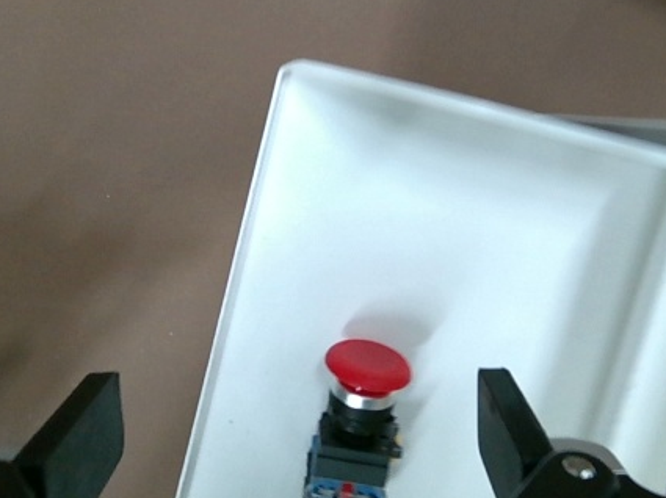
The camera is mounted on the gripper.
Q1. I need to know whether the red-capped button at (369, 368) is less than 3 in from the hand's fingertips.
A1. No.

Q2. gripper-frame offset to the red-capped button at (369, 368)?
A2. Right by 1.0 in, down by 1.5 in, forward by 3.5 in.

